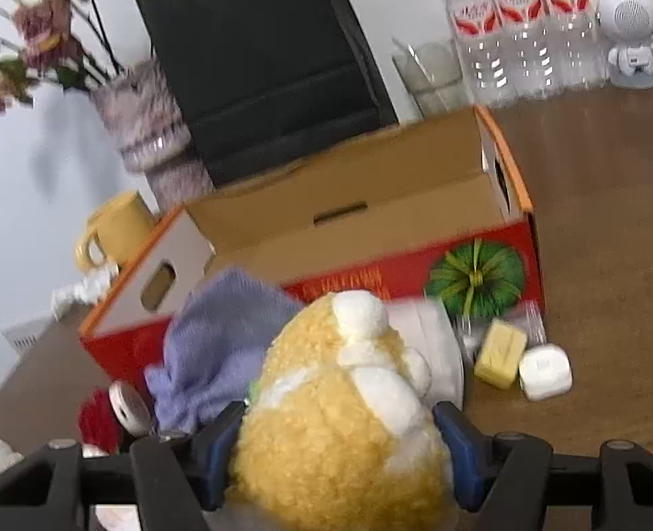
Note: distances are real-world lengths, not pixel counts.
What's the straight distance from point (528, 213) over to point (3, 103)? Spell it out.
Sixty-seven centimetres
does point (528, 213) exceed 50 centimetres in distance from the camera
No
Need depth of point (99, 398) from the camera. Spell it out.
Thirty-three centimetres
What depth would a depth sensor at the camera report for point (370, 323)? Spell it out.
Fourteen centimetres
